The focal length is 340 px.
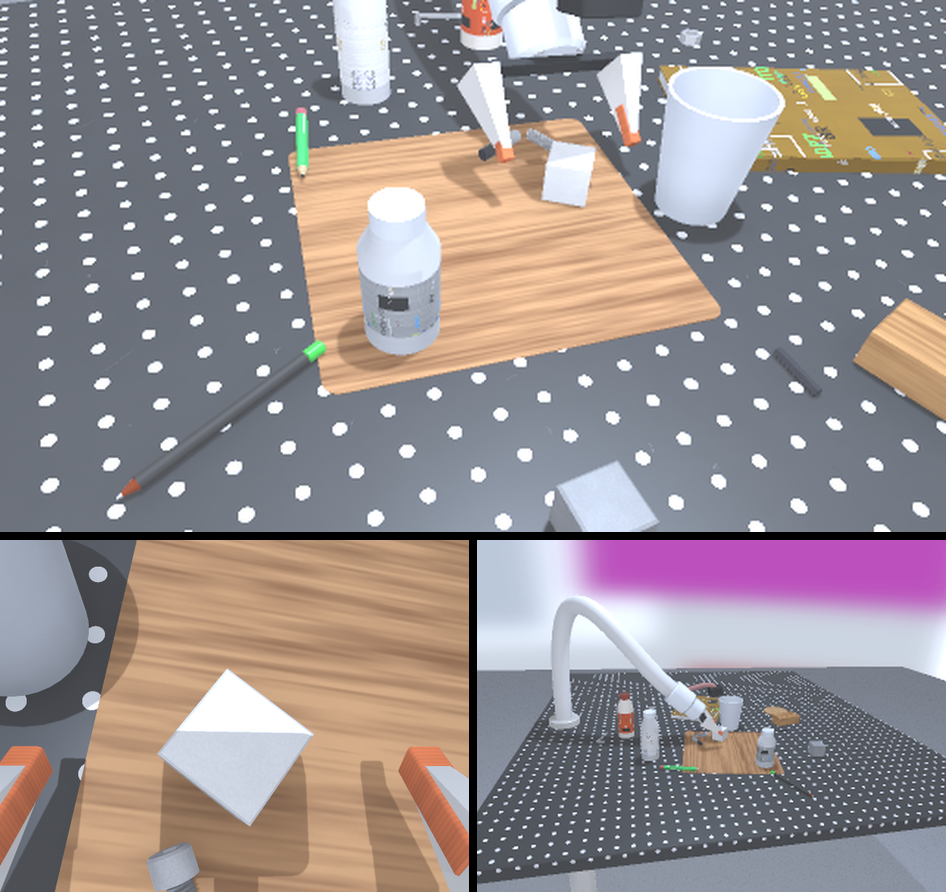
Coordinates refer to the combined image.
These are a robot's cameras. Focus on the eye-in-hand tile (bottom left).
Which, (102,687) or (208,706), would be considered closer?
(208,706)

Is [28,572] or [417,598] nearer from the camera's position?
[28,572]

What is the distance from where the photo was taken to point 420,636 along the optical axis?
152 mm

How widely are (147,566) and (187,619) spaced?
30 millimetres

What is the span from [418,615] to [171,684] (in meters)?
0.116

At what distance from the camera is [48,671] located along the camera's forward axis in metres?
0.116

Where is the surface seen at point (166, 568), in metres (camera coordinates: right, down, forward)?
(-0.029, -0.064, 0.145)

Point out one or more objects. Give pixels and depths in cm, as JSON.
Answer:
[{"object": "block", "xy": [236, 746], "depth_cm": 9.8}]

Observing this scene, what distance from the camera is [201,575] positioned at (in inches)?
5.74

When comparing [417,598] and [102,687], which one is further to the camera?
[417,598]

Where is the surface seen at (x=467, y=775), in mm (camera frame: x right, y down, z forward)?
(96, 25, 140)

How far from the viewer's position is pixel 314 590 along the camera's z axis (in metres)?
0.151

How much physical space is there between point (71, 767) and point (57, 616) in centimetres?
5.5

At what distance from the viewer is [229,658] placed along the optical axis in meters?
0.139

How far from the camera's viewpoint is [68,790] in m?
0.121

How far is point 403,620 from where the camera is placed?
153 mm

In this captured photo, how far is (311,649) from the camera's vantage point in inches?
5.68

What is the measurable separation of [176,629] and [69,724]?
57 mm
